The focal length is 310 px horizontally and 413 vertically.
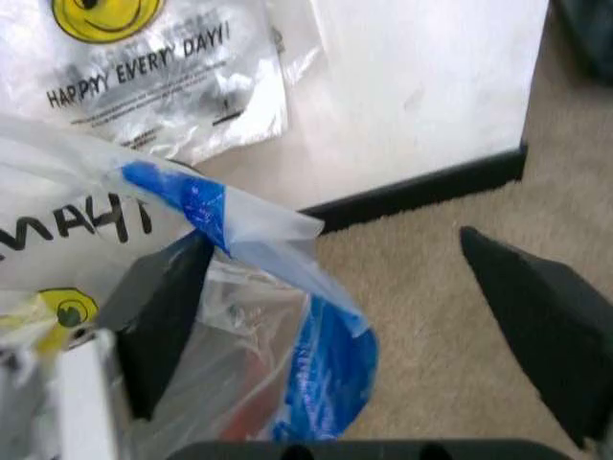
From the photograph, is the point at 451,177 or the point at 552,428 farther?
the point at 451,177

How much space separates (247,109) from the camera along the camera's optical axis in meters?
0.410

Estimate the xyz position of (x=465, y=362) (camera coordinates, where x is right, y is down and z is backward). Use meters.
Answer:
(0.206, 0.123, -0.389)

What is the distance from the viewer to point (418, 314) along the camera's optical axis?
0.442 m

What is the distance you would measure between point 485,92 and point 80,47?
53.8cm

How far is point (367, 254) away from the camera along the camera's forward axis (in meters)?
0.525

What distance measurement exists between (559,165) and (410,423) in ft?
1.474

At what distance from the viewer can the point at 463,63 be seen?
0.434 metres

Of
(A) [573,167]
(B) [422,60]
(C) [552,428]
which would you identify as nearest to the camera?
(C) [552,428]

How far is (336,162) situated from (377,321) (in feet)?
0.647

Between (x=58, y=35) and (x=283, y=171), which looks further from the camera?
(x=283, y=171)

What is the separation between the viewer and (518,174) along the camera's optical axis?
0.532 meters

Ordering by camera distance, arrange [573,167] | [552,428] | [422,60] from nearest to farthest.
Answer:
[552,428] < [422,60] < [573,167]

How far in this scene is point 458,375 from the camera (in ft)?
1.256

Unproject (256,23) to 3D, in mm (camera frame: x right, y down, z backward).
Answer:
(-56, -188, -371)

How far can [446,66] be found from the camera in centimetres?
43.5

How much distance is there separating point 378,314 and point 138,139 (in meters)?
0.376

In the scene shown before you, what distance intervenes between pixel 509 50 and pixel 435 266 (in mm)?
250

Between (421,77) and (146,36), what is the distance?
1.192 ft

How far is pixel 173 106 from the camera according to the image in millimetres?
395

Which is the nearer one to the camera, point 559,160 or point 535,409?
point 535,409

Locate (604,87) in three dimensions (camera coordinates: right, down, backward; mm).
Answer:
(611, -219, -620)

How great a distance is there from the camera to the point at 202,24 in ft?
1.196
